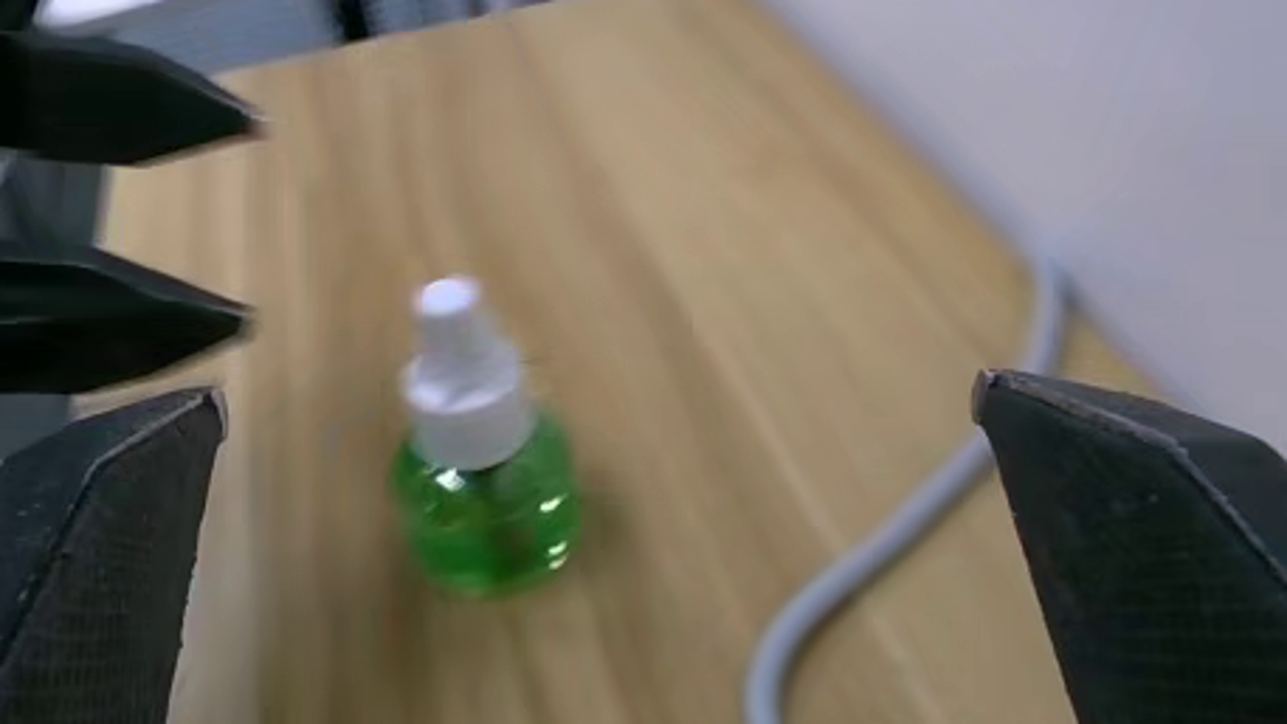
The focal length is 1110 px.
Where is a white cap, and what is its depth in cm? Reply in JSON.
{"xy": [466, 378], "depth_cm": 23.6}
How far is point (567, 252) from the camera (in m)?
0.391
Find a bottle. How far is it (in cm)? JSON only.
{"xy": [485, 477], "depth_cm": 25.3}
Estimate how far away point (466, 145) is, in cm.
46.3
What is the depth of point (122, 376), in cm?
20.1
